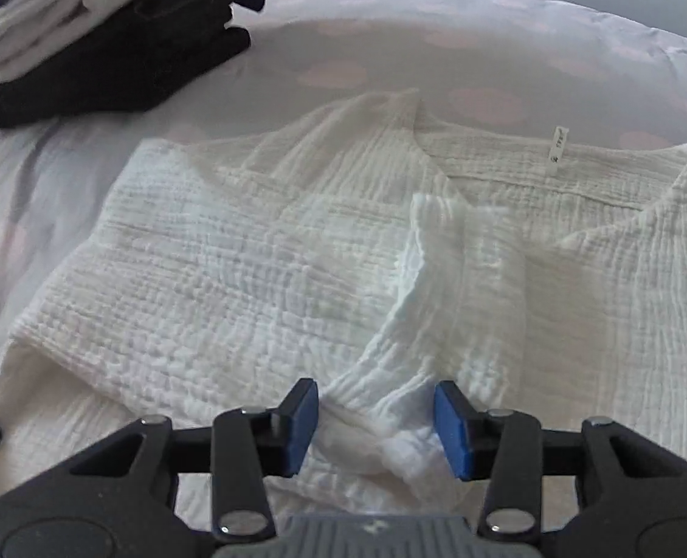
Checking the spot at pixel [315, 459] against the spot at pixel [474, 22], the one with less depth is the spot at pixel [315, 459].
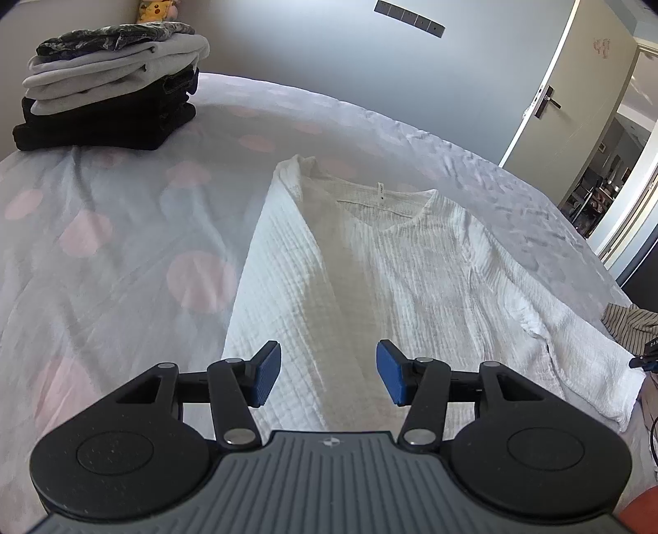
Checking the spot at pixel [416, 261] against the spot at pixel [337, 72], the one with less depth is the spot at pixel [416, 261].
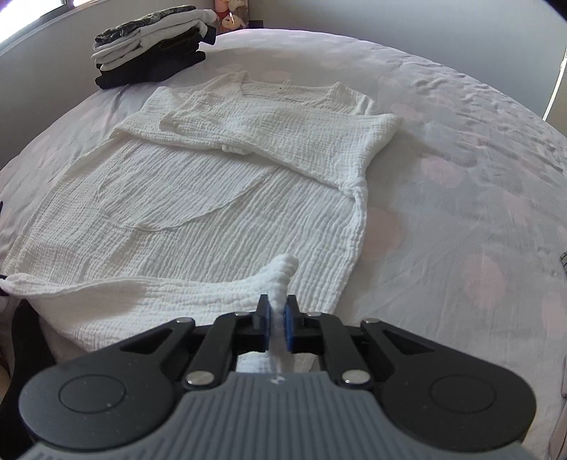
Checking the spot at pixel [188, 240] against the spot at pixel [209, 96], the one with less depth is the spot at pixel [188, 240].
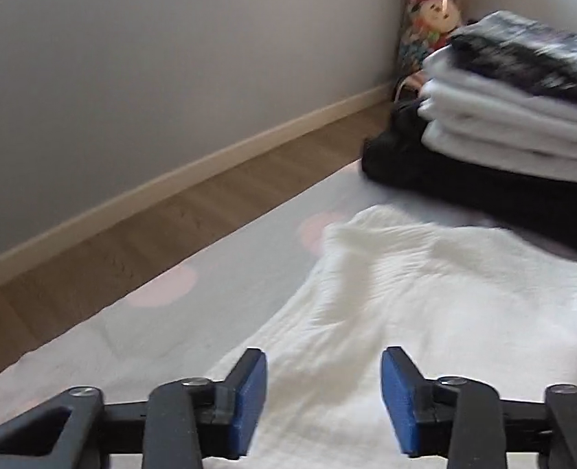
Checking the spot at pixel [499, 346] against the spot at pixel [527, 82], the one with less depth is the spot at pixel [499, 346].
